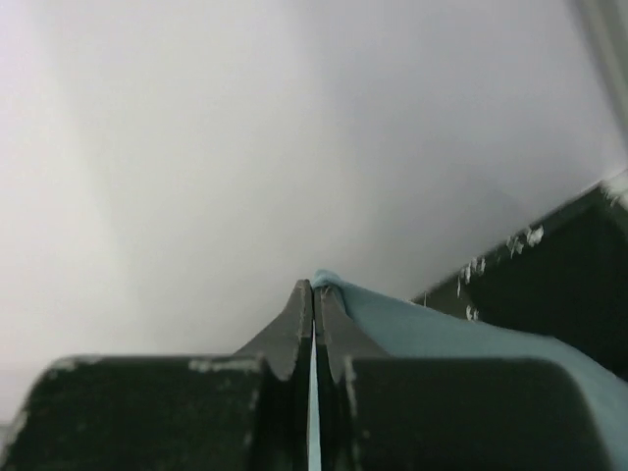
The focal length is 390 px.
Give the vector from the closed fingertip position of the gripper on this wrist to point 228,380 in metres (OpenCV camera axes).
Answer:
(-0.006, -0.007, -0.116)

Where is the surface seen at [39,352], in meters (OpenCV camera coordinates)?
(-0.463, 0.188, 0.632)

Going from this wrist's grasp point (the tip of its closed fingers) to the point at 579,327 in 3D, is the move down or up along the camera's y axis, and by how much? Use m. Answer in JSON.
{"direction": "down", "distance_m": 0.099}

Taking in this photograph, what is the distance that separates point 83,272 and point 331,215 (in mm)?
345

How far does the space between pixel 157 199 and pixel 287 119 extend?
18.3cm

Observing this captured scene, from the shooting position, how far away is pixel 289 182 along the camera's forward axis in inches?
18.64

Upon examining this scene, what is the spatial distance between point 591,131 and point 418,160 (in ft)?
0.798

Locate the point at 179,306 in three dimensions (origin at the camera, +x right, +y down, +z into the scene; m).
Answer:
(-0.222, 0.107, 0.614)

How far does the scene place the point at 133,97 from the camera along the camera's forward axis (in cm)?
36.4

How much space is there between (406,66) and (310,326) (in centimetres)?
36.8

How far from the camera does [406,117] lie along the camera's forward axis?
0.439 m

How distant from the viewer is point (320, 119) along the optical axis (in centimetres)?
41.9

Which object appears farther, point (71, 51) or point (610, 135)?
point (610, 135)

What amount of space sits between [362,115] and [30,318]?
55.9cm

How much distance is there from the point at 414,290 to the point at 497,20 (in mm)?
464

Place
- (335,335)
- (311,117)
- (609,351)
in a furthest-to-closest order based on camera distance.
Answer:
(609,351), (311,117), (335,335)

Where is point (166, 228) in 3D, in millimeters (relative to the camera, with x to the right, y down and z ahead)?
(-193, -15, 489)

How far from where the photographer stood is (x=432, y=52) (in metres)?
0.388

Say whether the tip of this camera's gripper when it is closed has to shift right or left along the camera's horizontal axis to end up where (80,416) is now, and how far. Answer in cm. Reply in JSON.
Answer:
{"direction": "left", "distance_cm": 1.8}

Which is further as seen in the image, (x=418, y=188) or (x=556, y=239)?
(x=556, y=239)

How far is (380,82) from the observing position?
40.1 centimetres

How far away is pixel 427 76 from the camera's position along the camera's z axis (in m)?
0.406

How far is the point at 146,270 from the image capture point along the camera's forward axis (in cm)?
53.8

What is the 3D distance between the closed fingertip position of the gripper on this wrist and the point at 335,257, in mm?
451

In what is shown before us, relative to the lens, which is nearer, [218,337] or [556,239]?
[556,239]

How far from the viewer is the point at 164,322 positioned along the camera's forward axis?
2.092 feet

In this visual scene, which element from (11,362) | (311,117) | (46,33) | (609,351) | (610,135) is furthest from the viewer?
(11,362)
